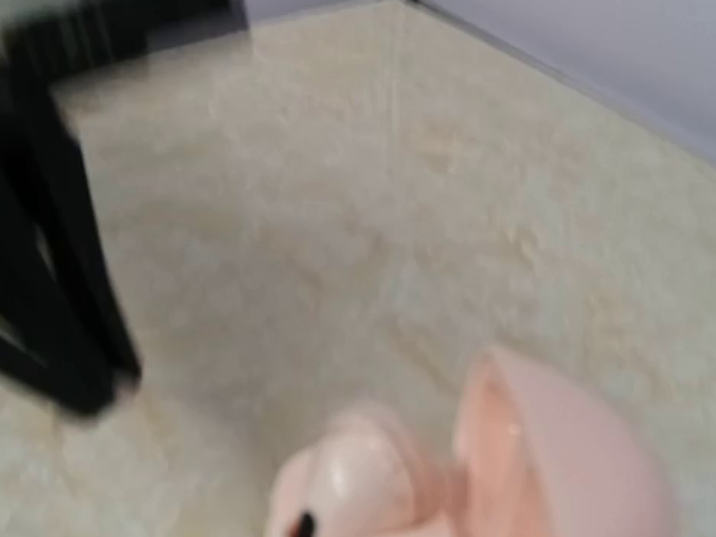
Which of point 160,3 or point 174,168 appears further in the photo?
point 174,168

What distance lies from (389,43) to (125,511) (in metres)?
0.567

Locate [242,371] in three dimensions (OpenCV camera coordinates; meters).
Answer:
(-0.062, 0.056, 0.412)

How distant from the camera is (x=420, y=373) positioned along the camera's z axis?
412 millimetres

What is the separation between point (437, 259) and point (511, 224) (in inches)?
2.62

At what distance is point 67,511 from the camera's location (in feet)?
1.112

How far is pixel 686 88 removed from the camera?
632 millimetres

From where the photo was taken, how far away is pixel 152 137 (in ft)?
2.015

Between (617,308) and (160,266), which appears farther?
(160,266)

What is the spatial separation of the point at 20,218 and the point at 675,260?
0.421 meters

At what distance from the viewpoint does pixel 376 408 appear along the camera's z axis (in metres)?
0.393

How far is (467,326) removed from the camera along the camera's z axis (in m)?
0.441

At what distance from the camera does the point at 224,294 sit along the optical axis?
462 millimetres

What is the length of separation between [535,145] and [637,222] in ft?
0.390

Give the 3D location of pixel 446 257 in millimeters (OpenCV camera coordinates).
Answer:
(56, -7, 491)

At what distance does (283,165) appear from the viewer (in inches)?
22.80

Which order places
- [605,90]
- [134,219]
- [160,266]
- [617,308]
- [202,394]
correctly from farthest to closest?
[605,90]
[134,219]
[160,266]
[617,308]
[202,394]

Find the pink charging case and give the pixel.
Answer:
(476,514)
